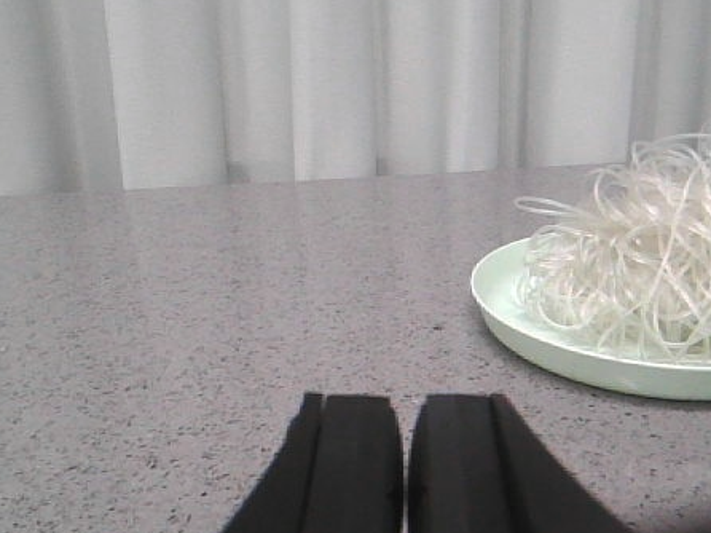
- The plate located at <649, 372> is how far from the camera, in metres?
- About 0.307 m
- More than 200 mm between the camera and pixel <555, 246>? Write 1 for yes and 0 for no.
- 1
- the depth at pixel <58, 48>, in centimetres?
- About 68.3 cm
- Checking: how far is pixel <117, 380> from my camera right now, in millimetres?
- About 364 mm
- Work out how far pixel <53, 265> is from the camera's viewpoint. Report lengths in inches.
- About 20.6 in
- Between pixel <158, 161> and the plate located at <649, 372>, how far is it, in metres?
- About 0.508 m
